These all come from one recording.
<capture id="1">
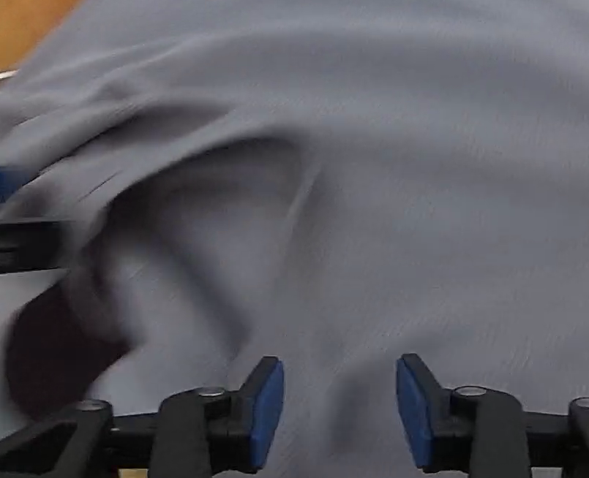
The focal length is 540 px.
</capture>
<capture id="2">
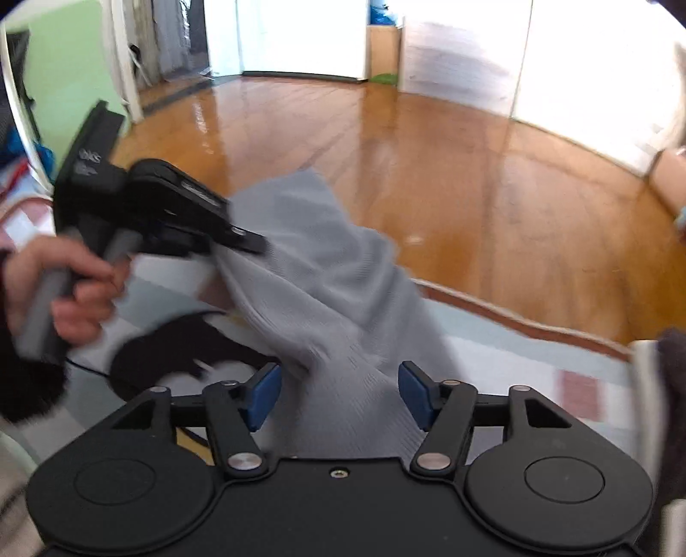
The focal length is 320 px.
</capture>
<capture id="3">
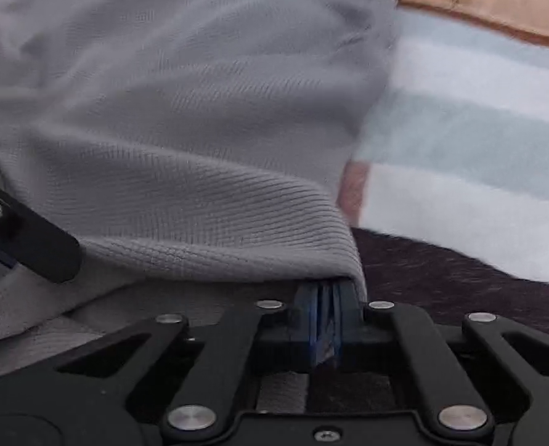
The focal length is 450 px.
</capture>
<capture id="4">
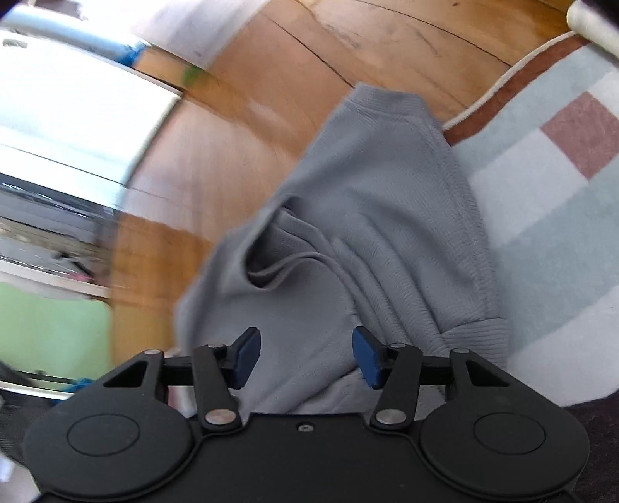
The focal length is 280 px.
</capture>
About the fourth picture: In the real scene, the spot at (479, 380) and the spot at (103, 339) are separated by 1.15 meters, point to point.
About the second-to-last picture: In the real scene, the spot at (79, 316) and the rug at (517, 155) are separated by 0.23 meters, point to point.
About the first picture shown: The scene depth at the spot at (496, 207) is 0.21 meters.
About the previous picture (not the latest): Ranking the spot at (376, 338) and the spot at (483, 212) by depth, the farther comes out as the spot at (483, 212).
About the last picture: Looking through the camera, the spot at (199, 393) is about 0.07 meters away.
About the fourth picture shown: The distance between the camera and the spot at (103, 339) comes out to 0.87 meters.
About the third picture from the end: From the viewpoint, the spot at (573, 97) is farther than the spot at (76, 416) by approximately 0.61 meters.
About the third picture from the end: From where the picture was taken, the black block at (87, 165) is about 0.15 meters away.
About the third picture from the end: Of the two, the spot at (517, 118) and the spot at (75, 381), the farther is the spot at (517, 118).
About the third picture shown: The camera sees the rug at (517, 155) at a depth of 0.23 meters.
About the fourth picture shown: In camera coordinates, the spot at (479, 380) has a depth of 0.07 meters.
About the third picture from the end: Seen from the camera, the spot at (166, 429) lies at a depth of 0.07 meters.
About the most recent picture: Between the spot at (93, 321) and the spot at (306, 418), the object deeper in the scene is the spot at (93, 321).
